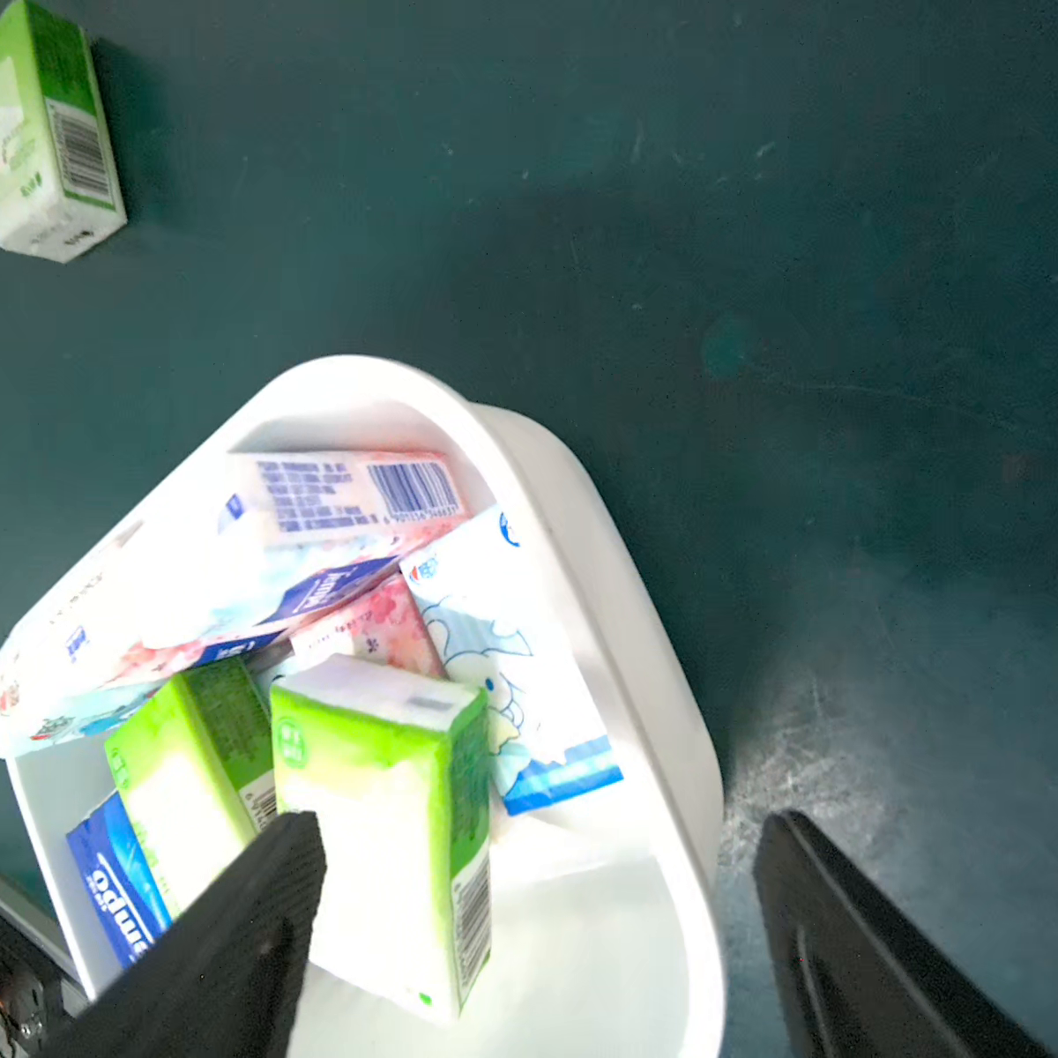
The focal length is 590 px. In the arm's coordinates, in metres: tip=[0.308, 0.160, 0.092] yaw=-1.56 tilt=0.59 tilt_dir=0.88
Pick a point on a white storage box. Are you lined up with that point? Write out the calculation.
White storage box: pixel (605, 972)
Spot straight below the gripper: (671, 684)
Offset right in the image ≈ -0.009 m
Offset up in the image ≈ -0.065 m
Image right, in the arm's axes = (cos(yaw), sin(yaw)) = (cos(-1.56), sin(-1.56)) = (0.011, -1.000)
Image up, in the arm's axes = (-sin(yaw), cos(yaw)) = (1.000, 0.011)
Move = offset right × image right + offset up × image up = -0.009 × (0.011, -1.000) + (-0.065) × (1.000, 0.011) = (-0.065, 0.008) m
New position = tip + move = (0.308, 0.160) + (-0.065, 0.008) = (0.243, 0.168) m
Distance to move = √((-0.065)² + 0.008²) = 0.065 m
Lined up (within 0.02 m)? 0.065 ≥ 0.02, so no
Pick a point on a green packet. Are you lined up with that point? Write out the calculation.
Green packet: pixel (381, 743)
Spot straight below the gripper: (671, 684)
Offset right in the image ≈ -0.056 m
Offset up in the image ≈ -0.004 m
Image right, in the arm's axes = (cos(yaw), sin(yaw)) = (cos(-1.56), sin(-1.56)) = (0.011, -1.000)
Image up, in the arm's axes = (-sin(yaw), cos(yaw)) = (1.000, 0.011)
Move = offset right × image right + offset up × image up = -0.056 × (0.011, -1.000) + (-0.004) × (1.000, 0.011) = (-0.005, 0.056) m
New position = tip + move = (0.308, 0.160) + (-0.005, 0.056) = (0.303, 0.216) m
Distance to move = √((-0.005)² + 0.056²) = 0.056 m
Lined up (within 0.02 m)? 0.056 ≥ 0.02, so no
